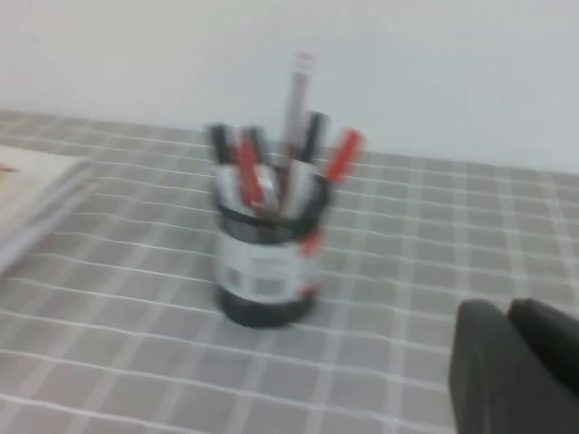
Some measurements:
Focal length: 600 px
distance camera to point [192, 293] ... 48 cm
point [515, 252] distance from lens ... 54 cm
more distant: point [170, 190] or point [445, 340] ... Point [170, 190]
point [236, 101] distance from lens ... 76 cm
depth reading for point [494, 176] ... 67 cm
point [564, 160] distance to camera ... 67 cm
